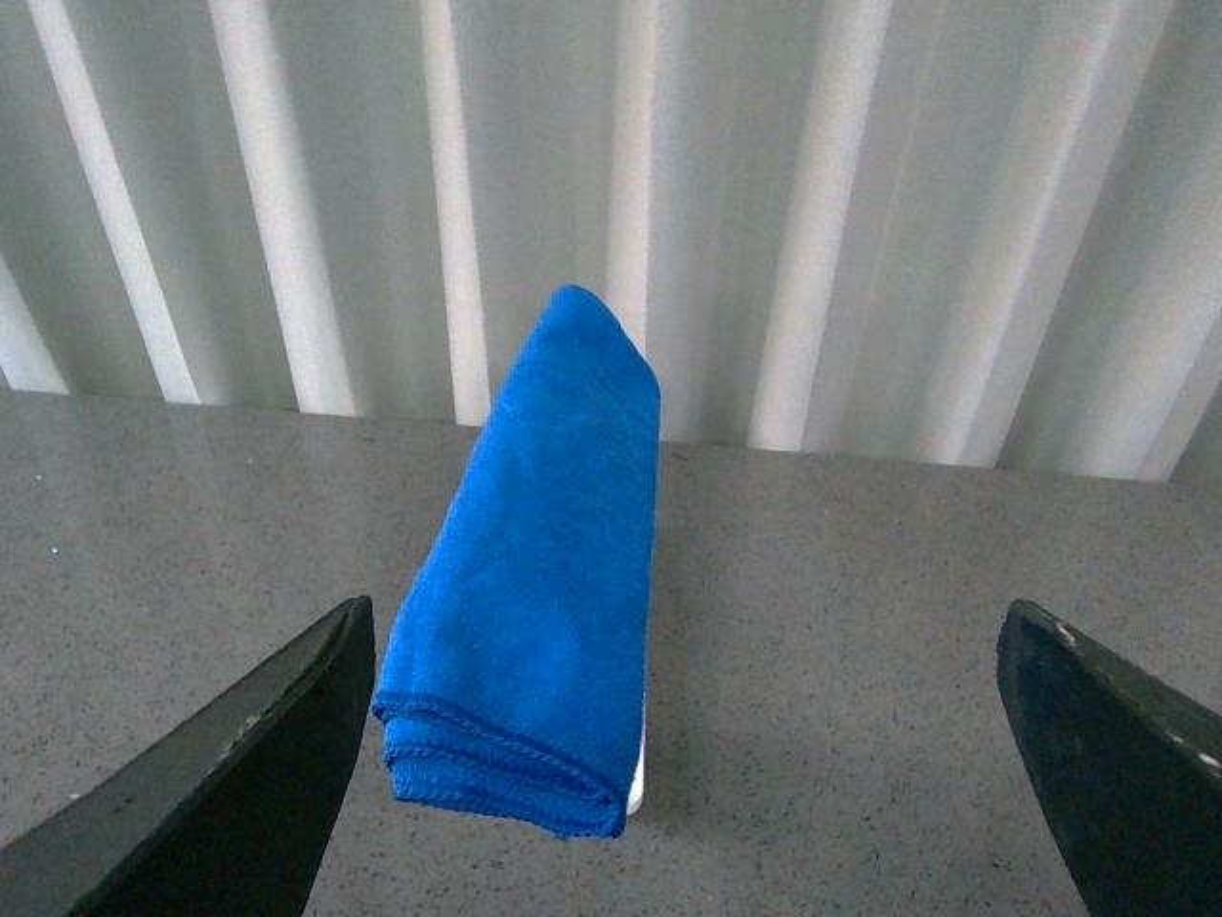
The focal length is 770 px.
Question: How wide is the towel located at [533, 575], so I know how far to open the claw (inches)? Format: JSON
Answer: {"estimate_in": 4.0}

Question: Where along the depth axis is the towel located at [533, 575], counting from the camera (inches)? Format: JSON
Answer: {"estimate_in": 12.3}

